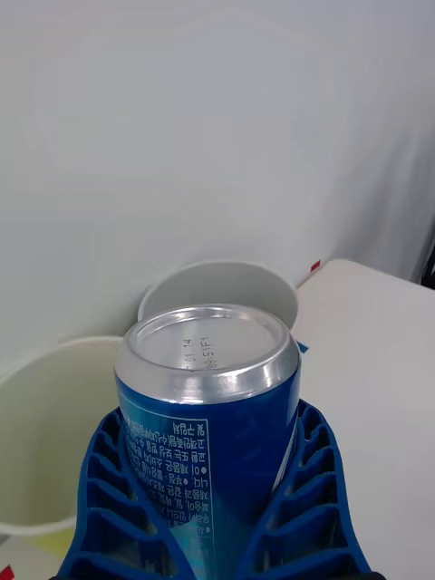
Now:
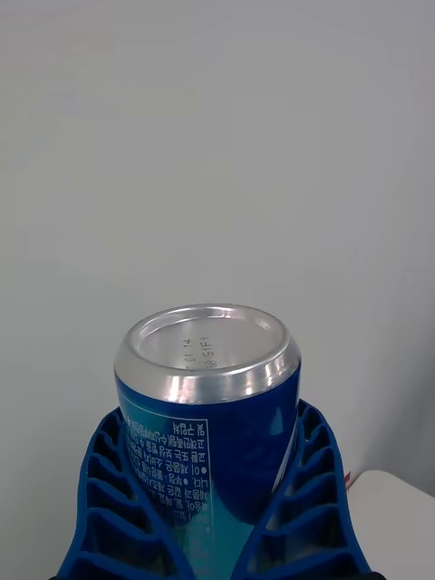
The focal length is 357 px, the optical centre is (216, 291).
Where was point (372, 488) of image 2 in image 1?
[335, 265]
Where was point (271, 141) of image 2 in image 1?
out of view
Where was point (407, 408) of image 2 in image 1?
[366, 211]
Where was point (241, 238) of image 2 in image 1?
[233, 76]
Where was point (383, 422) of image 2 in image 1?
[345, 220]
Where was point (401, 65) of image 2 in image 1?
out of view
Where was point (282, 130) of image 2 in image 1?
out of view
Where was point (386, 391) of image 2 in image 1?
[347, 195]
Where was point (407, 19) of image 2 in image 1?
out of view
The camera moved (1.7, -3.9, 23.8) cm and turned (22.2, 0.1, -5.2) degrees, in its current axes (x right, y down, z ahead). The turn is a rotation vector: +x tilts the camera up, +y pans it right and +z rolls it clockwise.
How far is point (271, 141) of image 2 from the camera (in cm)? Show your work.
In image 1: out of view, so can't triangulate
Estimated depth ≈ 29.8 cm
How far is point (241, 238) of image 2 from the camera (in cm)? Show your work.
In image 1: (233, 76)
Lens distortion: small
With the camera's turn undone = (233, 76) rotated by (-22.2, -0.1, 5.2) degrees = (241, 237)
Parallax in y = 237 - 238 = -1 px, too small to triangulate
Estimated depth ≈ 29.9 cm
